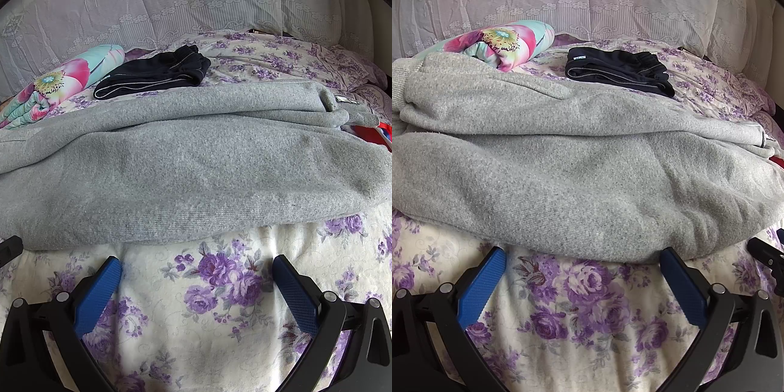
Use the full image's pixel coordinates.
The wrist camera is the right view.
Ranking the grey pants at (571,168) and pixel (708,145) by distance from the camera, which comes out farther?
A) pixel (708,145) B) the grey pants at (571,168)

A

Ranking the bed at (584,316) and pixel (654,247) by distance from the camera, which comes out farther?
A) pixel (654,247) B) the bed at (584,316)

A

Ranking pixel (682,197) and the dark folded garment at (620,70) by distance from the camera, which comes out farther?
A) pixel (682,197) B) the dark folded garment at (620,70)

B

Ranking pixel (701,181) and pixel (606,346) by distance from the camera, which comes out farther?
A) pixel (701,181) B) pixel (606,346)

A

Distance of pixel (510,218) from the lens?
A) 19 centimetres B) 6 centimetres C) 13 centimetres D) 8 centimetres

D

